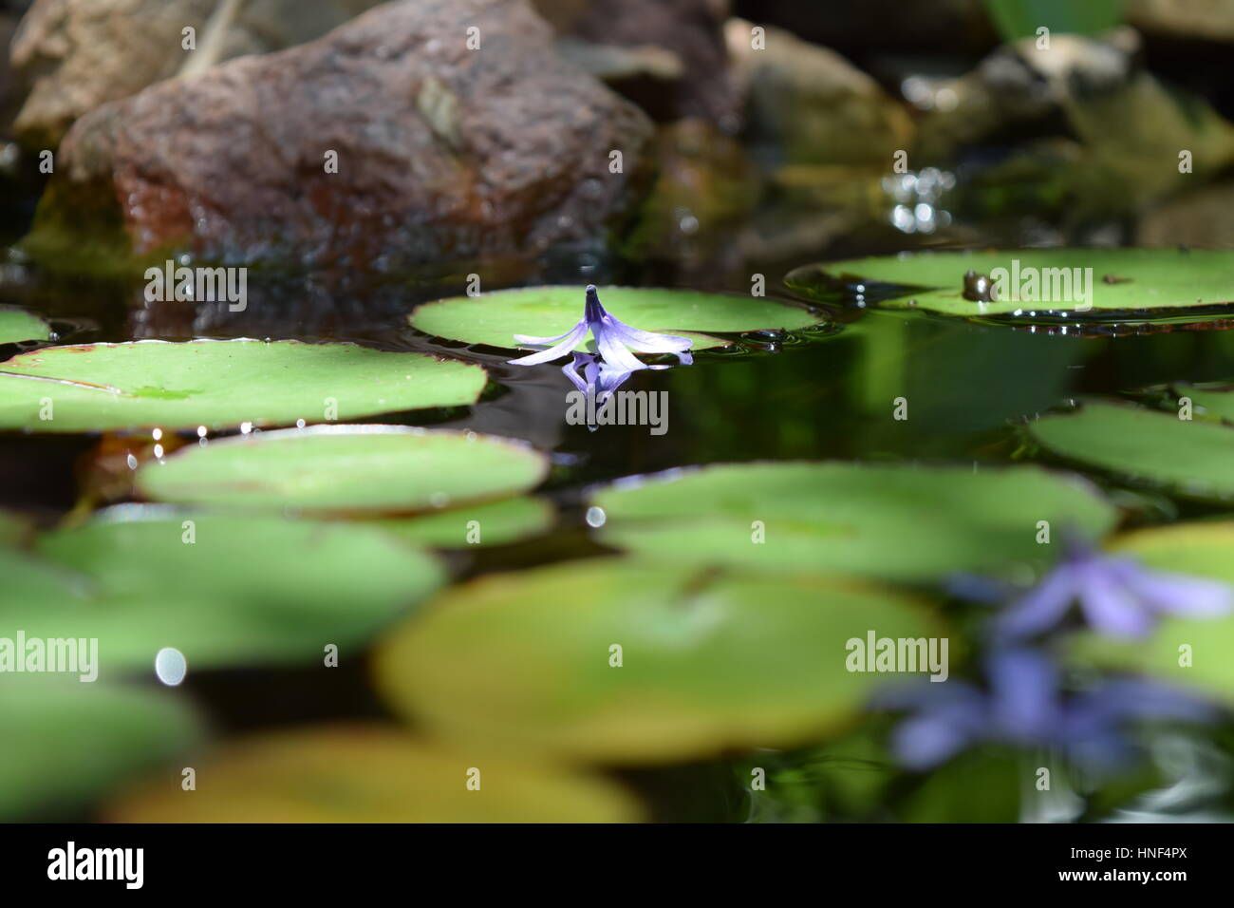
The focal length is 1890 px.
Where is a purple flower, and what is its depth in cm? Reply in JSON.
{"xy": [1031, 713], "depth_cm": 27.3}
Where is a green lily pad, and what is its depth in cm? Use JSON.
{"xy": [666, 657], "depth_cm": 28.1}
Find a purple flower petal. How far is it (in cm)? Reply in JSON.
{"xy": [1023, 693], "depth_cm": 27.8}
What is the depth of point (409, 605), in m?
0.30
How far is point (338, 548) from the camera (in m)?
0.31
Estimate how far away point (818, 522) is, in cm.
32.3
